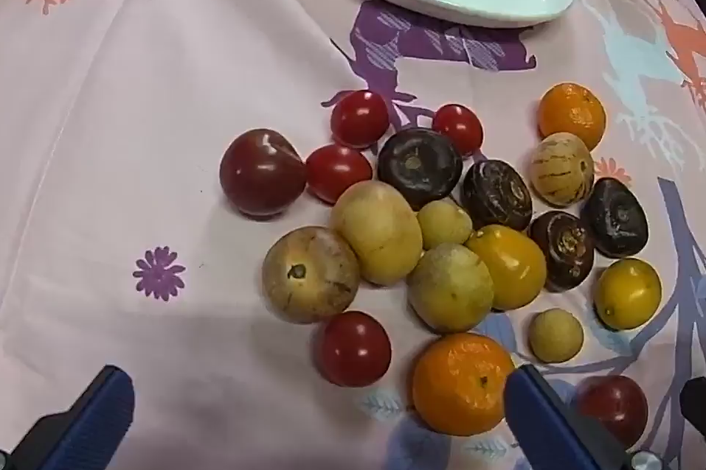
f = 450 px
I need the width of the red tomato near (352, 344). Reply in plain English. 3.0 cm, roughly.
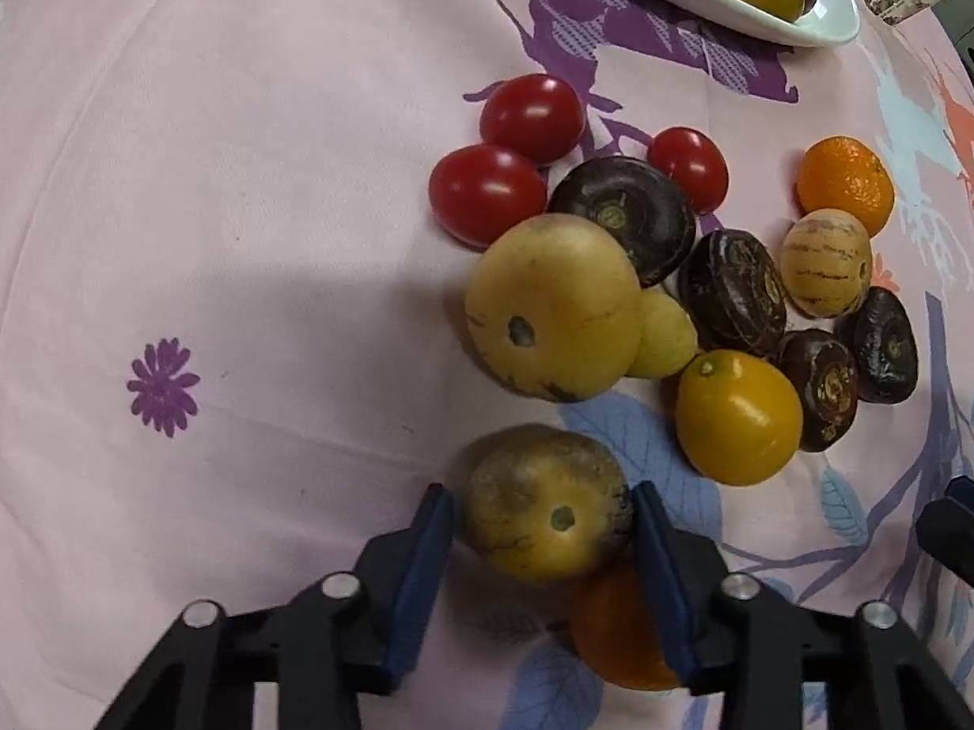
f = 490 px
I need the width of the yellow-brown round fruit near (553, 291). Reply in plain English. 4.2 cm, roughly.
